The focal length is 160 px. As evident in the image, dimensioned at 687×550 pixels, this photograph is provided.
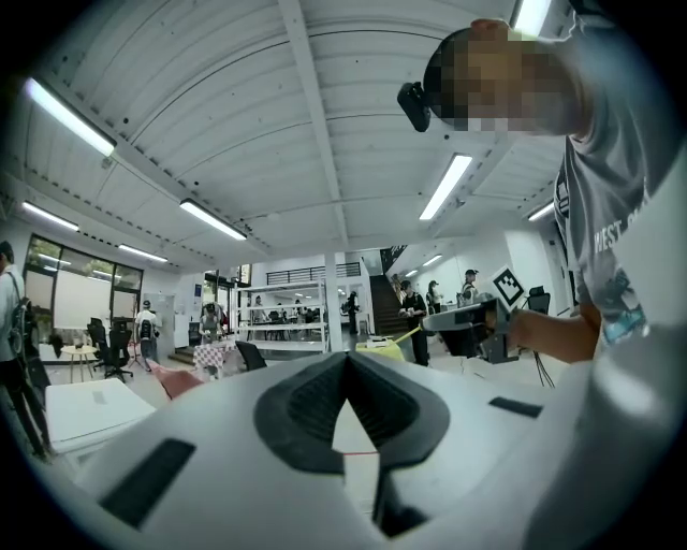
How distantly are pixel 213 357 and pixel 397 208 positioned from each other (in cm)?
367.3

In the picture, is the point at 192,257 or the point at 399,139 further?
the point at 192,257

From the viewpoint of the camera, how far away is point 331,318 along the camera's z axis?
10.234ft

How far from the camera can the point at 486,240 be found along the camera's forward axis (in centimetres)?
276.6

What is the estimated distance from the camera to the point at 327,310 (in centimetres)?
313.5

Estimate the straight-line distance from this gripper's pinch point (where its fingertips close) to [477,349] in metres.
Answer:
0.260

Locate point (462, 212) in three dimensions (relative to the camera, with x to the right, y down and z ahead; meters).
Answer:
(2.164, -1.166, 2.474)

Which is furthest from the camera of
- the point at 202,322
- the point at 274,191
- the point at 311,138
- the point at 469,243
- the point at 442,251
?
the point at 442,251

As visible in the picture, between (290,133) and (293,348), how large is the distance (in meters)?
2.933

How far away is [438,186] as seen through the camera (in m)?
1.424

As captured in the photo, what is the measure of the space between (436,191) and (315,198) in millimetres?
1510

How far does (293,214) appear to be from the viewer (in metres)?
2.384

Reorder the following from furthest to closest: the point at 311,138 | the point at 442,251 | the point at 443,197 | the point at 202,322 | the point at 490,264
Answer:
the point at 442,251 → the point at 490,264 → the point at 202,322 → the point at 443,197 → the point at 311,138

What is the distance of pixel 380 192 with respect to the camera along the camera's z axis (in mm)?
2039

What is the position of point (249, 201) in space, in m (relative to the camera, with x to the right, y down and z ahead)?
(-1.275, -1.007, 1.903)

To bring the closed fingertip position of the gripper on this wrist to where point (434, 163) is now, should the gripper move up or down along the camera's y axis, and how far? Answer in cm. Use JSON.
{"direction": "up", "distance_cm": 134.8}

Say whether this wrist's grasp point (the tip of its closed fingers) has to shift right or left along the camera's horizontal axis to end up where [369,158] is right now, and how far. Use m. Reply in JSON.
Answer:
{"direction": "right", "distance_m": 0.265}

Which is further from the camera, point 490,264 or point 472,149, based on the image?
point 490,264

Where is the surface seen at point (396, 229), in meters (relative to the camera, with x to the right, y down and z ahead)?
(1.095, -0.964, 3.207)

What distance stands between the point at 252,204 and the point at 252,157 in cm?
82.1

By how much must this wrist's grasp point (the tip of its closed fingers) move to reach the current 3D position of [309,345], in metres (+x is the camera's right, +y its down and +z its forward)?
(-0.614, 1.184, 2.603)

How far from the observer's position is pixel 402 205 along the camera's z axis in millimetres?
2390

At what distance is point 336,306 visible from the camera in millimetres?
3166

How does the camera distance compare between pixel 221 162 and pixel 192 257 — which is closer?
pixel 221 162

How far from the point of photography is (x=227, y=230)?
1901mm

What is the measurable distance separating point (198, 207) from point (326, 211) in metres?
1.717

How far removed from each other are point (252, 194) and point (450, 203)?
3018 mm
